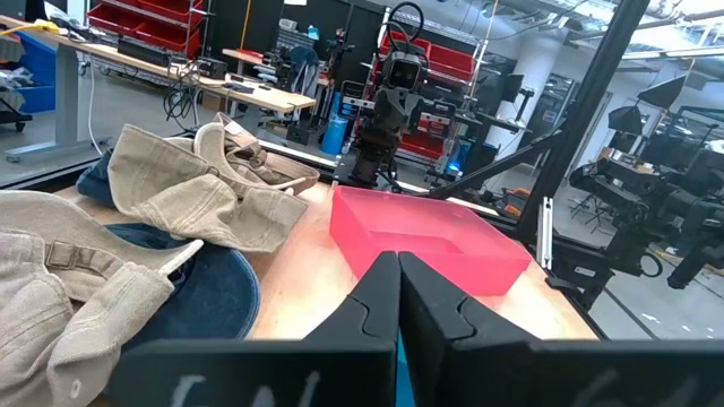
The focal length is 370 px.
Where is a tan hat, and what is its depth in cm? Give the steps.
Pixel: (174, 192)
Edges: (110, 160), (288, 232)
Span in the image = √((288 - 110)² + (232 - 160)²) = 192 px
Physical span ≈ 18.3 cm
Distance = focal length × physical span / span in the image = 370 × 18.3 / 192 = 35.3 cm
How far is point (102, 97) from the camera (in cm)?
355.2
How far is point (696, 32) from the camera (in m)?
4.53
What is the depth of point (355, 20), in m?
4.49
